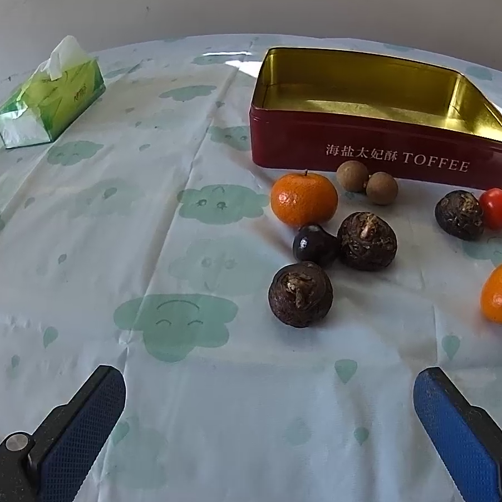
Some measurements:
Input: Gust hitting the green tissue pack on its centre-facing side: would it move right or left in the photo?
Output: left
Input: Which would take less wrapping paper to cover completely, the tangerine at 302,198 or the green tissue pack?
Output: the tangerine
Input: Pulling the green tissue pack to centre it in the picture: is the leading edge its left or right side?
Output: right
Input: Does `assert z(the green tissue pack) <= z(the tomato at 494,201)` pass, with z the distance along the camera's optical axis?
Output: no
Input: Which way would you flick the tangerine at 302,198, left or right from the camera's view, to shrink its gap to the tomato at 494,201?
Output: right
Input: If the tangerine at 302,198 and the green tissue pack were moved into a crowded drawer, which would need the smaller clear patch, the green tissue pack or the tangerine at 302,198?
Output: the tangerine
